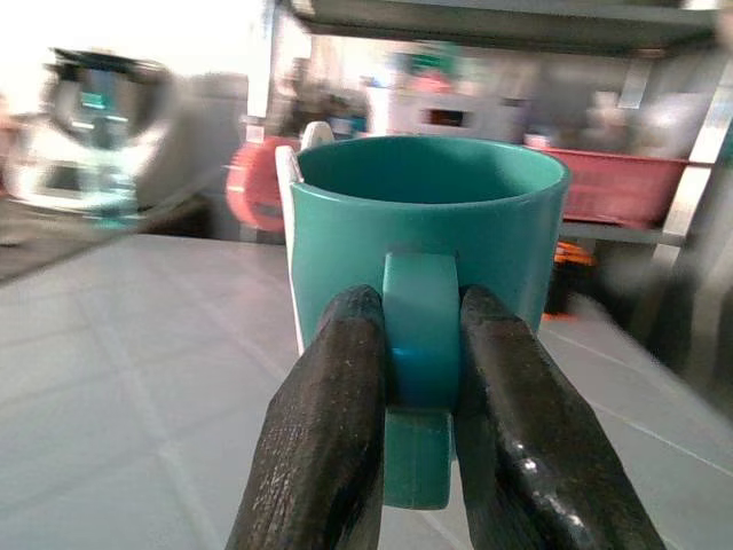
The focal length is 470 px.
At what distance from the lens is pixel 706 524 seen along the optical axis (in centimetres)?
28.2

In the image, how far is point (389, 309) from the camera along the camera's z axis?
85mm

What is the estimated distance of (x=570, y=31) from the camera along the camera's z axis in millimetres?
849

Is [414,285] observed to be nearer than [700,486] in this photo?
Yes

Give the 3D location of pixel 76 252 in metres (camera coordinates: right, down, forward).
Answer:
(-0.444, -0.019, 0.697)

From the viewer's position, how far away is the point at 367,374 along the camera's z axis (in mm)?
65

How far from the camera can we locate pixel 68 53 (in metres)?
0.862

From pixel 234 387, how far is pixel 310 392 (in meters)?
0.333

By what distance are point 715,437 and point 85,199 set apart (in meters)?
0.999

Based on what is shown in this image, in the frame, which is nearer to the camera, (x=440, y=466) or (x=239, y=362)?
(x=440, y=466)

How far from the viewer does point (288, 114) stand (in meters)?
0.888

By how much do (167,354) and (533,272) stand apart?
37.9 centimetres

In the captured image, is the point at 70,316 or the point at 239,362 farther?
the point at 70,316

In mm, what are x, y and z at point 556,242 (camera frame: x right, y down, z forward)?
(50, -6, 124)

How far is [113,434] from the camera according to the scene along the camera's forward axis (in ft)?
1.001

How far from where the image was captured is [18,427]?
11.99 inches

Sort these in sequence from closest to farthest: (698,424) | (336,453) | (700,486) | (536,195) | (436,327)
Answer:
(336,453), (436,327), (536,195), (700,486), (698,424)

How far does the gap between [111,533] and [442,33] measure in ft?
3.132

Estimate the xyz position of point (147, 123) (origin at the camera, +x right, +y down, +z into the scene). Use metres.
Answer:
(-0.462, -0.297, 0.962)

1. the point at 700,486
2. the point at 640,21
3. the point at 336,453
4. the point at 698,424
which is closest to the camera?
the point at 336,453

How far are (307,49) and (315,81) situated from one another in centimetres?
6.8

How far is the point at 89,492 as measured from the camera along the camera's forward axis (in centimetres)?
25.9

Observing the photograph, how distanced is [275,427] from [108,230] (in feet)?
2.922
